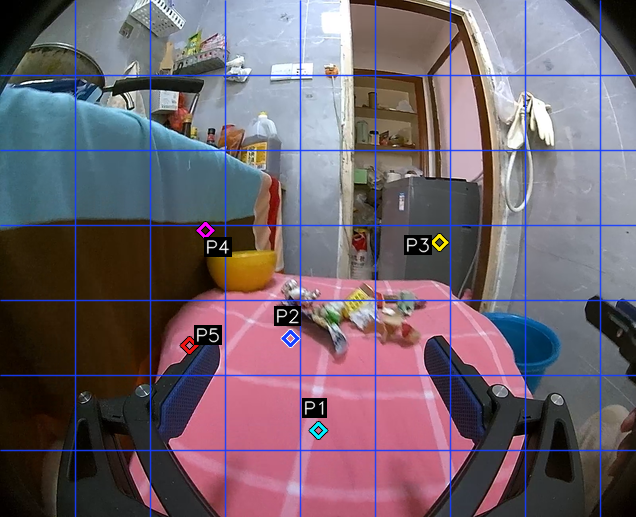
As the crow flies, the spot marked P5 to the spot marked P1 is 16.0 cm.
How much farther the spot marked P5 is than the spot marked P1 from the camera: 6.8 cm.
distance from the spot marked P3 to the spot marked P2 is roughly 123.4 cm
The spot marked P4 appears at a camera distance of 37.0 cm.
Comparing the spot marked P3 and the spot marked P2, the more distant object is the spot marked P3.
